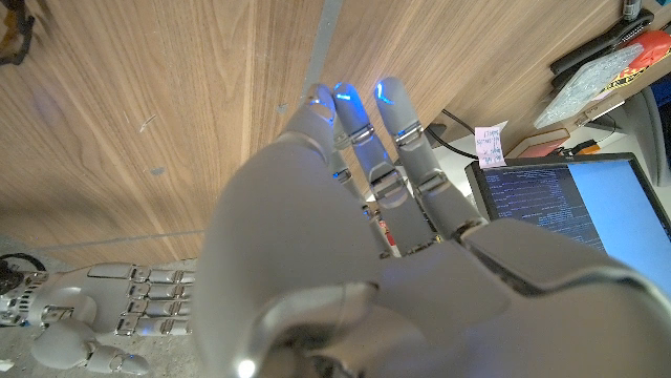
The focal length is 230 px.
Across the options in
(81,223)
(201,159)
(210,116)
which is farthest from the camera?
(81,223)

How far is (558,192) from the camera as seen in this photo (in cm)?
52.6

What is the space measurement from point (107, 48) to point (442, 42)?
379 mm

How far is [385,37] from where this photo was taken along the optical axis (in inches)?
11.24

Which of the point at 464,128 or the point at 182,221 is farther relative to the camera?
the point at 464,128

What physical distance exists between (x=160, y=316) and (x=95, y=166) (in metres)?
0.222

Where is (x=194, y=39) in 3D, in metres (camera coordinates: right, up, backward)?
(-0.144, 0.150, -0.235)

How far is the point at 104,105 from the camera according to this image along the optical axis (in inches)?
10.53

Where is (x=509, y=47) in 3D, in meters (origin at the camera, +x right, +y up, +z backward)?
(0.308, 0.251, -0.415)

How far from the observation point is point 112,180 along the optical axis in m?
0.370

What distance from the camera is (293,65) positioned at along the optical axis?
28.5cm

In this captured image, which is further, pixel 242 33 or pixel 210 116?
pixel 210 116

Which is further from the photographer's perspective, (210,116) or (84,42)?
(210,116)

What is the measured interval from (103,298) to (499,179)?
683 mm

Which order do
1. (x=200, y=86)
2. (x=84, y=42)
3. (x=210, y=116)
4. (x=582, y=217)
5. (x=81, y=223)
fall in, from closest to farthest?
(x=84, y=42) < (x=200, y=86) < (x=210, y=116) < (x=81, y=223) < (x=582, y=217)

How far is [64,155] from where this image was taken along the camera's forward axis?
0.310m

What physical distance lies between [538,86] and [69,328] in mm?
917

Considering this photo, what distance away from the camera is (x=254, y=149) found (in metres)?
0.396

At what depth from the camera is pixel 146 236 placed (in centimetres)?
55.9

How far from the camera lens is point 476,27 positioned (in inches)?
12.09

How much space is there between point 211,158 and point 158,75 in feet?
0.480

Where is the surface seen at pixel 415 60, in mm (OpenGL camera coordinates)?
(111, 180, -325)

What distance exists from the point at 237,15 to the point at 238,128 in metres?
0.148
